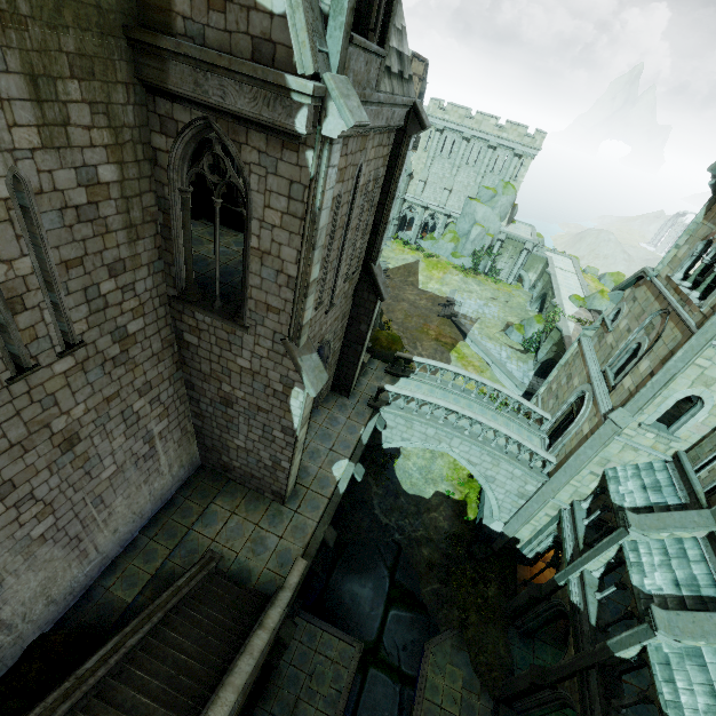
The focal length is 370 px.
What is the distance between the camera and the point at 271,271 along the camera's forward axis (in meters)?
8.46

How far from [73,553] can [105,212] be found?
8.71 meters

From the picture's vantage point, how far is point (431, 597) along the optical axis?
60.8 feet

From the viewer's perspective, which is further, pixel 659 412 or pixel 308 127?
pixel 659 412

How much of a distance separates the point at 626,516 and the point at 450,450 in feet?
24.5

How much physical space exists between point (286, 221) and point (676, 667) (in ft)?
49.8

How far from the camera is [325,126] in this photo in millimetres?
6496

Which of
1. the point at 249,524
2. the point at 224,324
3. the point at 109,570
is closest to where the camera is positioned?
the point at 224,324

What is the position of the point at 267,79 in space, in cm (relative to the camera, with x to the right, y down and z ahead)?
(-149, -457, 601)

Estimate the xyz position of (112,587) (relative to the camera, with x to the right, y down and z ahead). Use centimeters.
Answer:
(-711, 666, 1068)

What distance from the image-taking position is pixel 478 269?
48822 millimetres

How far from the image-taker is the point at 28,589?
28.6ft

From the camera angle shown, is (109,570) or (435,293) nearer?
(109,570)

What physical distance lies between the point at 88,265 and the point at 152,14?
470cm

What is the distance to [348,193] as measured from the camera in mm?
10134

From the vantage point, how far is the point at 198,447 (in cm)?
1375

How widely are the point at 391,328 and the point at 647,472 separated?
2436 centimetres

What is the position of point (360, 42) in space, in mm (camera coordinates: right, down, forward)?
(58, -5735, 6659)

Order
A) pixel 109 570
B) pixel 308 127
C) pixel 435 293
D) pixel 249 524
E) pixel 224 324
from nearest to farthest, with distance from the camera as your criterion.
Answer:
pixel 308 127 < pixel 224 324 < pixel 109 570 < pixel 249 524 < pixel 435 293

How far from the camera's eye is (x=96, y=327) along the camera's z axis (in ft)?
27.4

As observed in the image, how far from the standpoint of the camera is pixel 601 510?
50.5ft

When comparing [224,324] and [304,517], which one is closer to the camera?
[224,324]

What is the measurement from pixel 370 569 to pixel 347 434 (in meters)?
7.72
